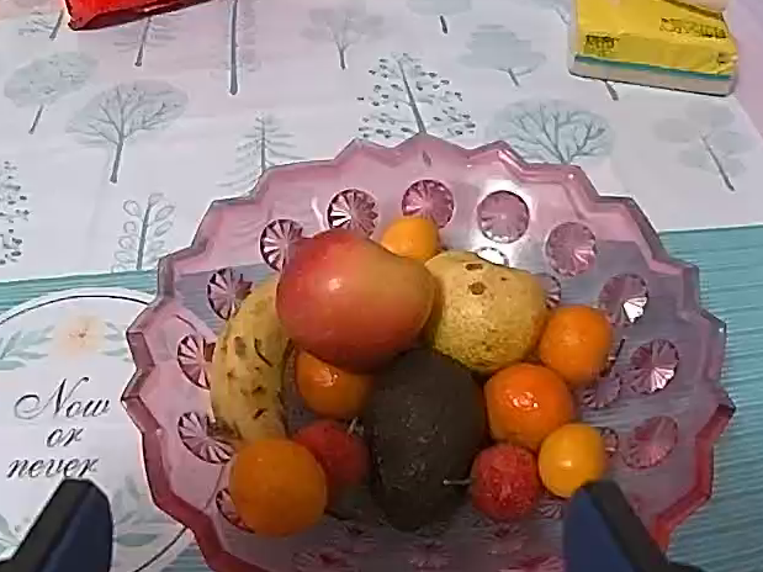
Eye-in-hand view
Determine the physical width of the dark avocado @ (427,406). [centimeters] 5.2
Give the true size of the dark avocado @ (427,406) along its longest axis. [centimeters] 7.8
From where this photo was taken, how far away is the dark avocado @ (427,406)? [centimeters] 32.4
